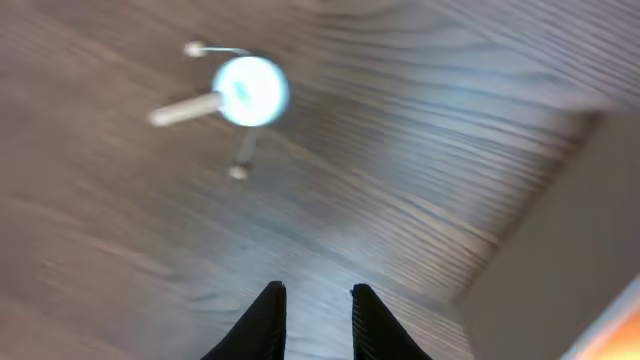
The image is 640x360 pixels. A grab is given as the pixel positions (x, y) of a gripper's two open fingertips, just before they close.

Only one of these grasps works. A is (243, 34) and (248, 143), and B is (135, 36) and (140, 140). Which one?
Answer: A

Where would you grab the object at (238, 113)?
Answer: [[203, 137], [246, 32]]

